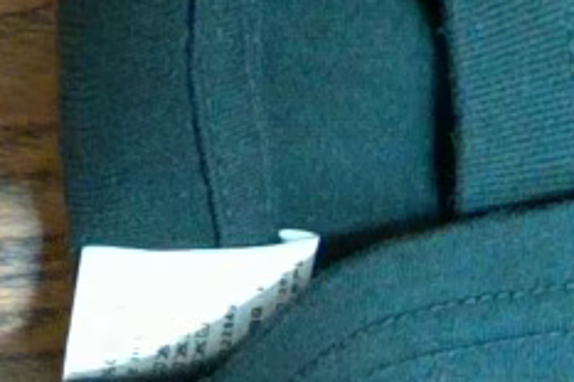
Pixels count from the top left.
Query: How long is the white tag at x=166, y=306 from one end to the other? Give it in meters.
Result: 0.027 meters
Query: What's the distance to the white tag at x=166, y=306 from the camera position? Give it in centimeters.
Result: 9.2 centimeters
